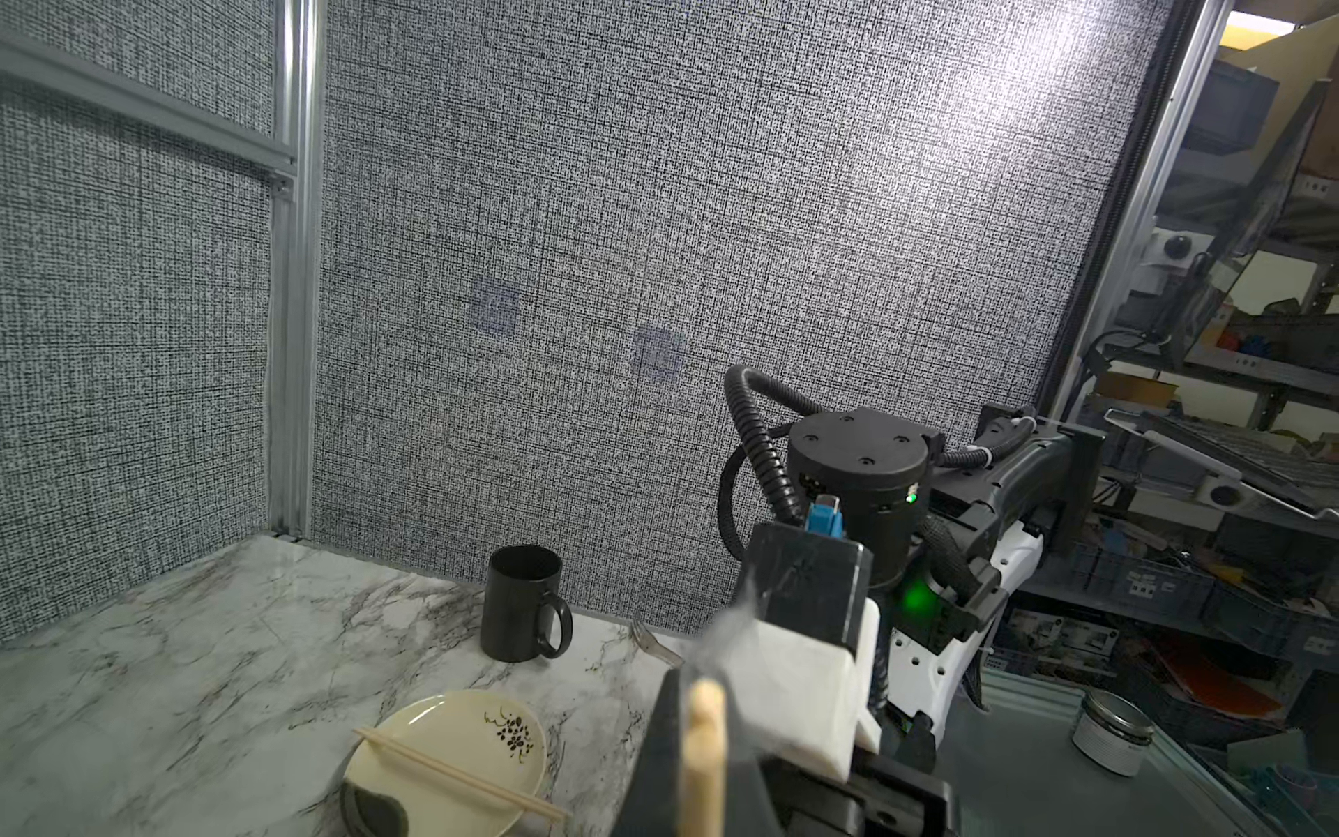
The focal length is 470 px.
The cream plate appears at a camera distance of forty centimetres.
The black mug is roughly nine centimetres across.
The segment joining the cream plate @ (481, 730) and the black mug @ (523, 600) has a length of twelve centimetres.
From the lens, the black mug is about fifty centimetres away.
